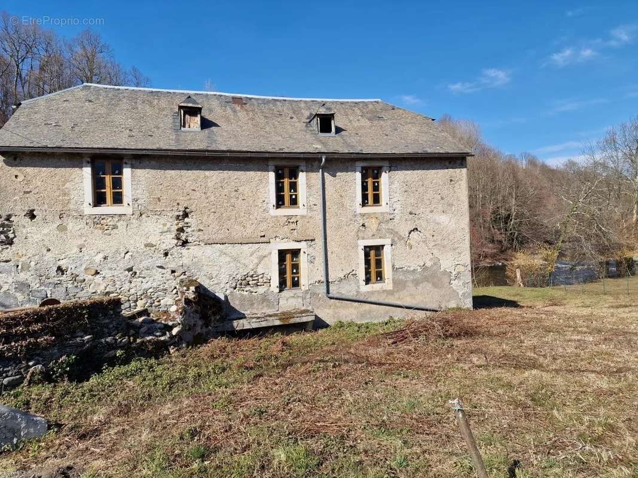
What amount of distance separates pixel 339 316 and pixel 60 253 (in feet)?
24.8

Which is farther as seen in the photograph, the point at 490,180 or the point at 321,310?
the point at 490,180

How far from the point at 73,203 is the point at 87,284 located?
209 centimetres

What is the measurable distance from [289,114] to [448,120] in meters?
35.4

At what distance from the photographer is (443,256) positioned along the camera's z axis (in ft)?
38.8

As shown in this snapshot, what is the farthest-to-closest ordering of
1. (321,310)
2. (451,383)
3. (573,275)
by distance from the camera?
(573,275), (321,310), (451,383)

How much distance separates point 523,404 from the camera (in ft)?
17.0

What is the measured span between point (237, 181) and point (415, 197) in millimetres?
5489

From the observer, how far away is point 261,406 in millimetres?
5371

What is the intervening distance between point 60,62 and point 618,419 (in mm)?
31810

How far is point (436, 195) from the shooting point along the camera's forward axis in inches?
464

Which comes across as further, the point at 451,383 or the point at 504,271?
the point at 504,271

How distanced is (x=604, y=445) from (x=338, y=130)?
10373 mm

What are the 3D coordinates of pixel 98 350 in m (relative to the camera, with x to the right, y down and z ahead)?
(-4.25, 2.16, 7.11)

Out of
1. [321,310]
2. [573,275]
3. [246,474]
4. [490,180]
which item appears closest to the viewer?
[246,474]

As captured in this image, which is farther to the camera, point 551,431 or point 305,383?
point 305,383

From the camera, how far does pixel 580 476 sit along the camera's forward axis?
11.9 ft

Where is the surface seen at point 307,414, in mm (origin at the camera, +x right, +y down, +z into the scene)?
(-156, 2423, 5062)

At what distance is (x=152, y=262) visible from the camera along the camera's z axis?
973cm

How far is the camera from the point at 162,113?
37.4ft

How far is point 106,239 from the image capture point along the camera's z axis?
9.48 m

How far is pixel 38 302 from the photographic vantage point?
9000 mm

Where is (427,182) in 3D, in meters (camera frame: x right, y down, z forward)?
(3.46, -1.81, 11.77)
